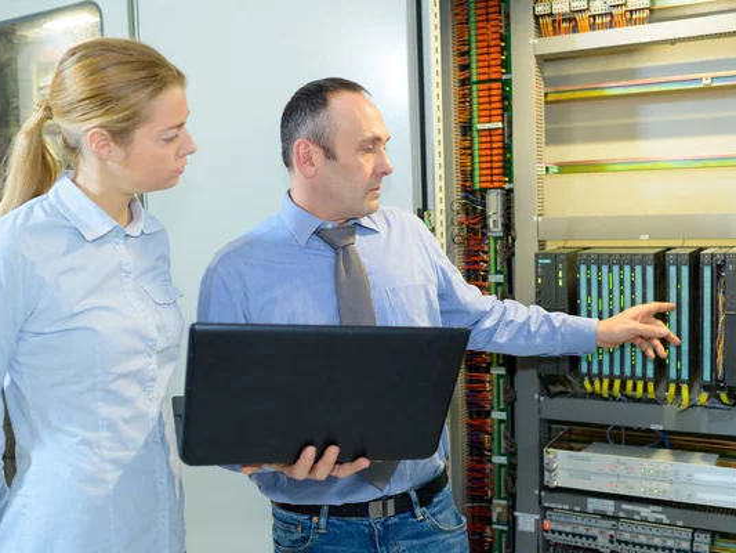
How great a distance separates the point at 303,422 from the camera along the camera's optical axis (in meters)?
1.23

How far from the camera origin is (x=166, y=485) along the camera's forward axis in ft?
4.67

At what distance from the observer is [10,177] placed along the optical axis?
1.44 m

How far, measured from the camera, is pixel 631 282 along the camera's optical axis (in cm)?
223

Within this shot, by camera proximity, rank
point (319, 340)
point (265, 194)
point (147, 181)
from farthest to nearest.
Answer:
point (265, 194)
point (147, 181)
point (319, 340)

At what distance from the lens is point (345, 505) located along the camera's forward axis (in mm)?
1596

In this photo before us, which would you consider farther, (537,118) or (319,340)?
(537,118)

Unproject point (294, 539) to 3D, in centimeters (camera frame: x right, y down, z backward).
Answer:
(-15, 53, -162)

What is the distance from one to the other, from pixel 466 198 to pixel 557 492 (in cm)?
97

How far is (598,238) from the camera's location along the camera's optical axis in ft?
7.84

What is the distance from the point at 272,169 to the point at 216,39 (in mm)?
431

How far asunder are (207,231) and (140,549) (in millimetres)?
1258

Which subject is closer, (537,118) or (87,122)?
(87,122)

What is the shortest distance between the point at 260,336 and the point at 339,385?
0.14 meters

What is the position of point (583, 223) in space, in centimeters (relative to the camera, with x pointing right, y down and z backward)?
(65, -16, -240)

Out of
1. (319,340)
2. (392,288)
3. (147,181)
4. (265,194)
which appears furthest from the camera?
(265,194)

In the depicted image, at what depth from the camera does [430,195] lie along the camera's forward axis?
218 centimetres

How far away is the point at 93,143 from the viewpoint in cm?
134

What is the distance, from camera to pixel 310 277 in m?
1.67

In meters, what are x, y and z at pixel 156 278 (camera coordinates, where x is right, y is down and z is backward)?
(-0.39, 0.00, -1.47)

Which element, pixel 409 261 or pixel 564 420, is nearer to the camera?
pixel 409 261

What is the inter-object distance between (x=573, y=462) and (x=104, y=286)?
1.57m

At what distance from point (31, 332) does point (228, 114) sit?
1.27 metres
